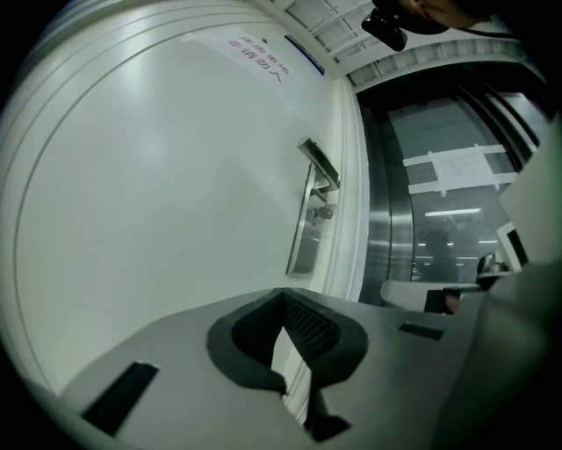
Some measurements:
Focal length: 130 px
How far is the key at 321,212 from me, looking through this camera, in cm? That's 27.0 centimeters.
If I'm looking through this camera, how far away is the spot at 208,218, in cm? Depth: 15.7 centimeters.
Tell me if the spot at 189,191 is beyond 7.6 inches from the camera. No.
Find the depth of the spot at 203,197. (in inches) Estimated at 6.0 inches.
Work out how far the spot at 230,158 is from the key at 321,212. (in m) Estimated: 0.199 meters.
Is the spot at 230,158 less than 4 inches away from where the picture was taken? No.
